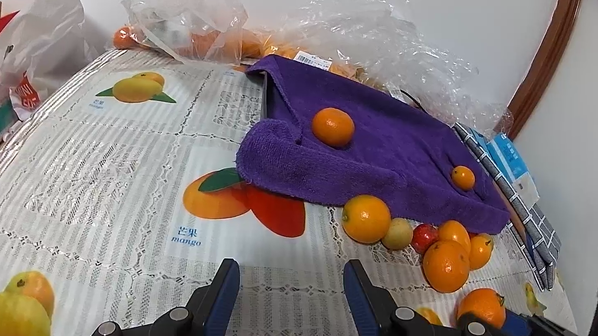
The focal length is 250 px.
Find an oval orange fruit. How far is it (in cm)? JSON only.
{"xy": [445, 264], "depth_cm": 15.4}
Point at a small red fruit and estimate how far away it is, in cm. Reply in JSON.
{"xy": [425, 235], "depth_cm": 18.2}
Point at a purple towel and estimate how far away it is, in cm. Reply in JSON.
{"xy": [402, 154], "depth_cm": 28.4}
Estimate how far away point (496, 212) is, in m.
0.230
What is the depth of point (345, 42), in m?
0.389
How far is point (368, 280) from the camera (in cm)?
9.6
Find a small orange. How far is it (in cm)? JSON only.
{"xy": [365, 214], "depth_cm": 16.0}
